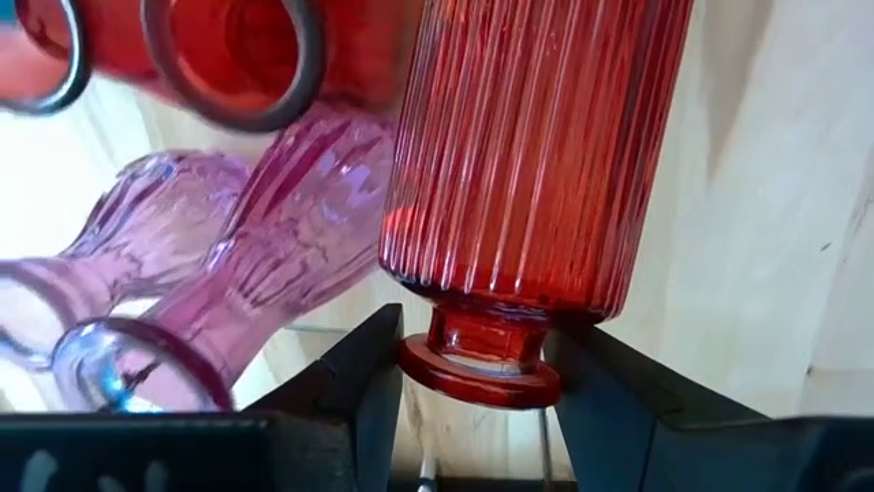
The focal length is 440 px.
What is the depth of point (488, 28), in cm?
7.7
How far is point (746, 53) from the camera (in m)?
0.21
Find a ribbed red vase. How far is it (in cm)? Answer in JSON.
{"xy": [531, 151], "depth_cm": 7.5}
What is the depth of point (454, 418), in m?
0.33
